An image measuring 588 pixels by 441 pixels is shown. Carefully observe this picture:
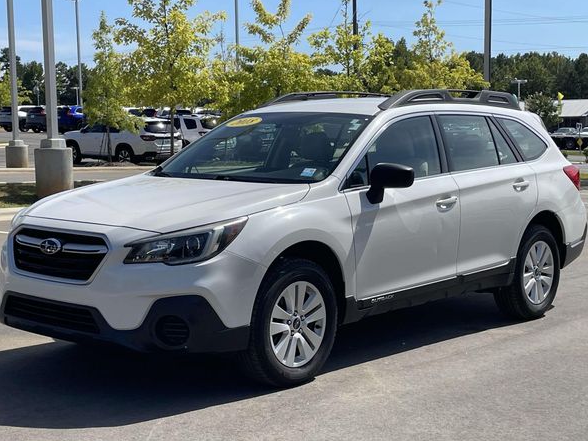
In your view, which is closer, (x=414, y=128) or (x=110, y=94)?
(x=414, y=128)

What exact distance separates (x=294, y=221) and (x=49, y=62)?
1221cm

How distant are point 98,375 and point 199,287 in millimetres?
1320

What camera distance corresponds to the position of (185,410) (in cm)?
474

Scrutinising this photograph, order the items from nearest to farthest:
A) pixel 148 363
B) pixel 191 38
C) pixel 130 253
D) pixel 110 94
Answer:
1. pixel 130 253
2. pixel 148 363
3. pixel 191 38
4. pixel 110 94

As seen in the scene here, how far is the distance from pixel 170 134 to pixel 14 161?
4819 mm

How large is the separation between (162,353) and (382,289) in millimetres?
1670

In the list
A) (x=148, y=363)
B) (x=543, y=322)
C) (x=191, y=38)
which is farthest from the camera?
(x=191, y=38)

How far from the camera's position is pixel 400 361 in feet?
19.0

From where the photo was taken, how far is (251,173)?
570cm

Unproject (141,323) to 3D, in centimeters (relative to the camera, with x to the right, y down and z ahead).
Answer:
(-83, 56, 452)

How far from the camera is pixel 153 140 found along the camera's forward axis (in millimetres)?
28457

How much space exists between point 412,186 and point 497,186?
3.38ft

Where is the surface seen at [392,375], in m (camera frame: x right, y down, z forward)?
(0.64, 1.01, 5.45)

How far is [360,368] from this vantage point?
561cm

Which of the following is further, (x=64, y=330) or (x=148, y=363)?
(x=148, y=363)

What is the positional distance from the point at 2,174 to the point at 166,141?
710cm

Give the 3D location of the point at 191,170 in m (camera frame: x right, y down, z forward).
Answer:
(-0.75, -0.37, 6.09)

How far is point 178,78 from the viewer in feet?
65.0

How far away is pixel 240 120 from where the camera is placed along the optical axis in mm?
6505

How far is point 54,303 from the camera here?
472 cm

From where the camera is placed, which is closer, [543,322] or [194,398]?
[194,398]

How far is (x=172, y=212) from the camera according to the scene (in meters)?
4.77
